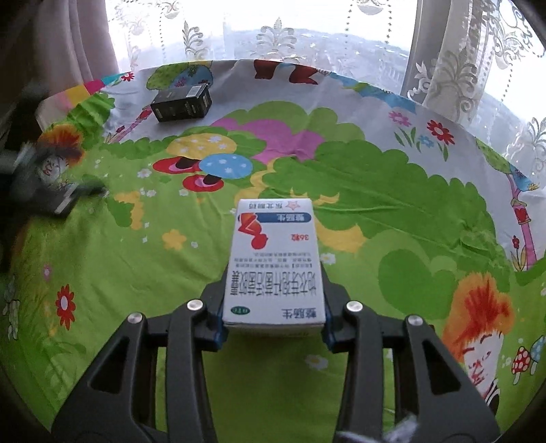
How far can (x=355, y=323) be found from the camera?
69 mm

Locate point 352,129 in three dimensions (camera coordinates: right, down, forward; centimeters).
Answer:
(8.5, -9.3, 20.9)

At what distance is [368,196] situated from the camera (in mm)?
166

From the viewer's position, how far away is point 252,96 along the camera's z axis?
26.1 centimetres

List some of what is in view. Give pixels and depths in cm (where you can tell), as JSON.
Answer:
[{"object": "heavier brown curtain", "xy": [78, 37]}, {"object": "cartoon-print sheet", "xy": [358, 191], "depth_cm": 17.0}, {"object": "white medicine box", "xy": [273, 259], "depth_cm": 9.4}, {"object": "black box", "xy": [181, 102], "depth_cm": 24.0}]

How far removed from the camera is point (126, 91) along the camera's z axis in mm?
299

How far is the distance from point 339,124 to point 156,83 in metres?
0.360

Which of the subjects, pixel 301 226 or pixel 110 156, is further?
pixel 110 156

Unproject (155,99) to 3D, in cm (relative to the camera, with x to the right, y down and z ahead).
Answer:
(-17.9, -17.0, 24.2)

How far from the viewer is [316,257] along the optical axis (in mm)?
94

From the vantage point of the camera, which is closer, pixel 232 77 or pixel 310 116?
pixel 310 116

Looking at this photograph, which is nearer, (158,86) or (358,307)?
(358,307)

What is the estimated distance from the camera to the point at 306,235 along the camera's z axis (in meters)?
0.101

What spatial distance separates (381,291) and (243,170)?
150mm

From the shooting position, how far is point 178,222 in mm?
151

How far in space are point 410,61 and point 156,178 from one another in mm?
380

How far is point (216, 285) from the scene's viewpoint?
3.67 inches

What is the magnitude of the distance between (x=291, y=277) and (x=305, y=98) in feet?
0.759
